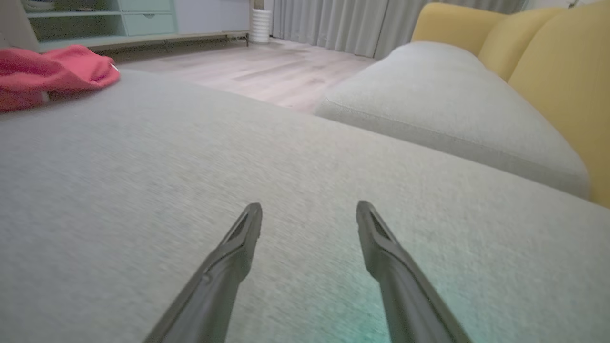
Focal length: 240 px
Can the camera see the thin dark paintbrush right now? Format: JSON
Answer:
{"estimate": false}
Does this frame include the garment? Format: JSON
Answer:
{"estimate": true}
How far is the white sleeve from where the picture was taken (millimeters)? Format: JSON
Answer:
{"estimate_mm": null}
